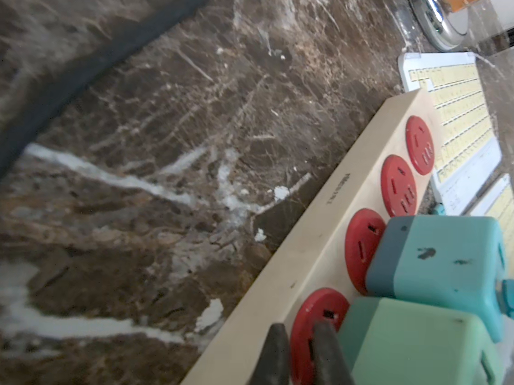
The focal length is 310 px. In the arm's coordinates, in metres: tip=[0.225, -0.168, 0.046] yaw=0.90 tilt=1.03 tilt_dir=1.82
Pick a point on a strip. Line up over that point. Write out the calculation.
Strip: pixel (290, 272)
Going straight down, the gripper lands at: (256, 329)
Gap right in the picture: about 0.012 m
Gap up in the picture: about 0.019 m
Picture right, in the arm's axes = (cos(yaw), sin(yaw)) = (cos(0.90), sin(0.90)) = (0.622, 0.783)
Picture up, in the arm's axes = (-sin(yaw), cos(yaw)) = (-0.783, 0.622)
Move = gap right * picture right + gap up * picture up = 0.012 * (0.622, 0.783) + 0.019 * (-0.783, 0.622) = (-0.007, 0.021) m
Target = tip + move = (0.225, -0.168) + (-0.007, 0.021) = (0.218, -0.147) m
Distance to move = sqrt((-0.007)^2 + 0.021^2) = 0.022 m
Lined up to begin with (within 0.02 m)? 0.022 >= 0.02, so no
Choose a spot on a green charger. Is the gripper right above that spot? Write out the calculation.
Green charger: pixel (418, 366)
Going straight down, the gripper lands at: (256, 329)
Gap right in the picture: about 0.015 m
Gap up in the picture: about -0.005 m
Picture right, in the arm's axes = (cos(yaw), sin(yaw)) = (cos(0.90), sin(0.90)) = (0.622, 0.783)
Picture up, in the arm's axes = (-sin(yaw), cos(yaw)) = (-0.783, 0.622)
Move = gap right * picture right + gap up * picture up = 0.015 * (0.622, 0.783) + (-0.005) * (-0.783, 0.622) = (0.013, 0.009) m
Target = tip + move = (0.225, -0.168) + (0.013, 0.009) = (0.238, -0.159) m
Distance to move = sqrt(0.013^2 + 0.009^2) = 0.016 m
Lined up (within 0.02 m)? 0.016 < 0.02, so yes
